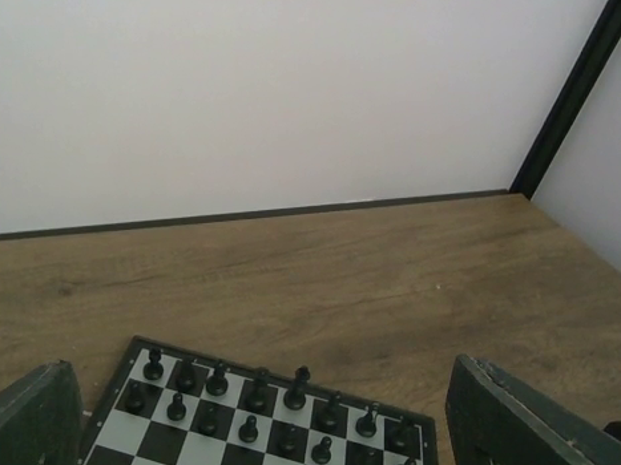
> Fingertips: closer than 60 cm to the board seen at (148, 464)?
yes
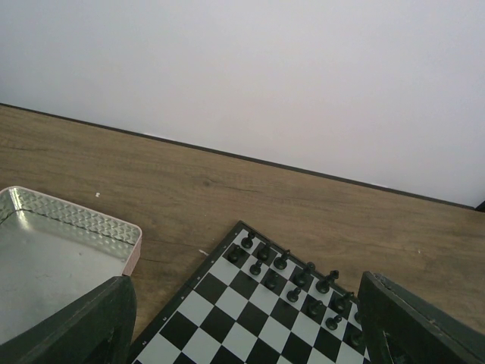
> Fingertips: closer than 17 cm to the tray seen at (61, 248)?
no
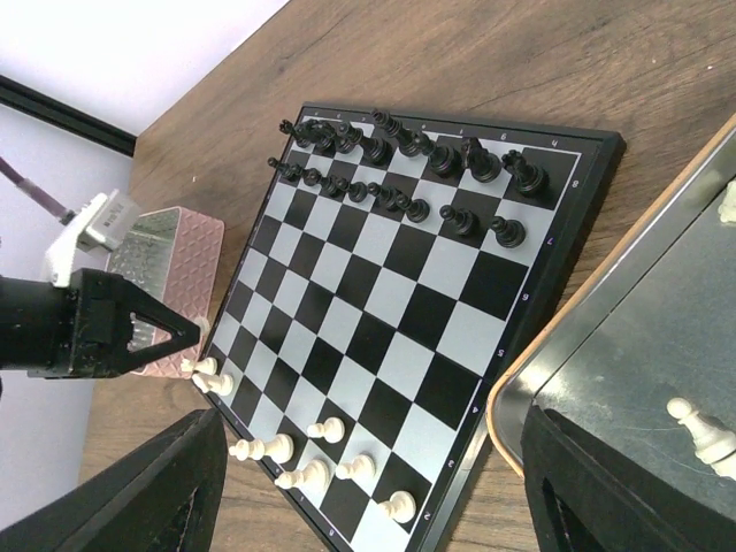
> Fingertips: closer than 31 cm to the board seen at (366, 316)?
yes
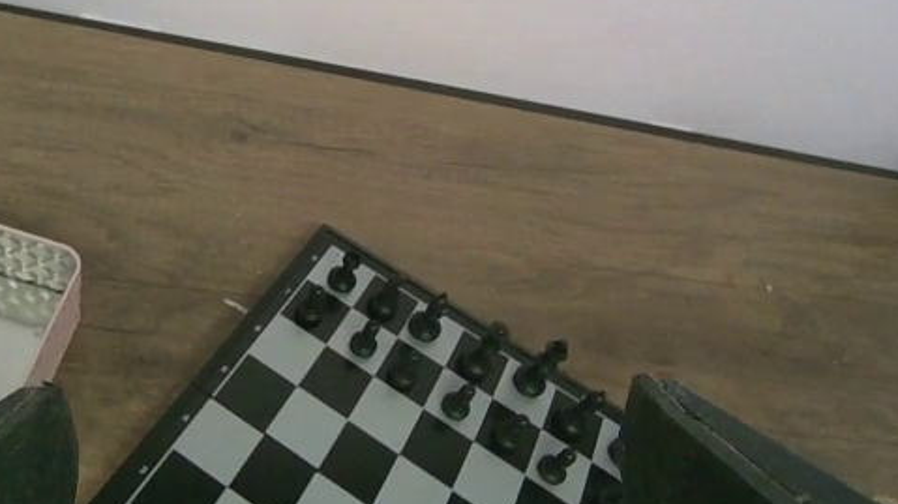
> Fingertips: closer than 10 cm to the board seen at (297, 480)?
no
